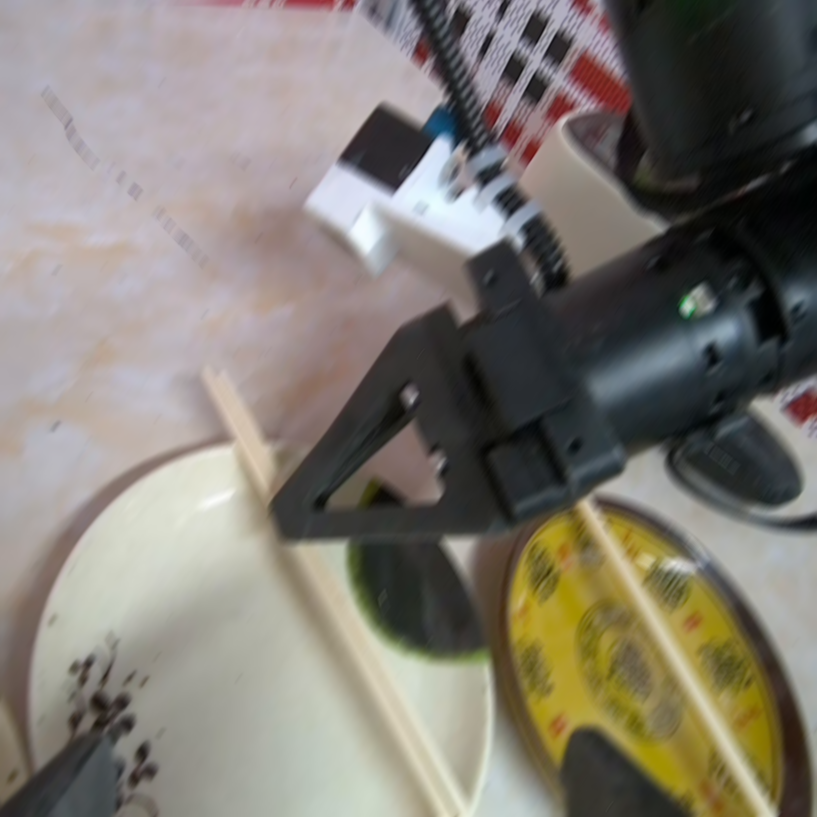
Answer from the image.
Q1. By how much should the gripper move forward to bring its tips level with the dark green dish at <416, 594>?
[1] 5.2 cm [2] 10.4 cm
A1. 2

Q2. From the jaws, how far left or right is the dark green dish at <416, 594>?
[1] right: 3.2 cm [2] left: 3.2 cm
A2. 1

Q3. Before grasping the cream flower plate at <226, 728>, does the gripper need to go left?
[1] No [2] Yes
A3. 2

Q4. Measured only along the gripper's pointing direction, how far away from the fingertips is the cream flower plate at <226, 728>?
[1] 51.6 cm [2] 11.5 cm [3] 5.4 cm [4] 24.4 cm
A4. 3

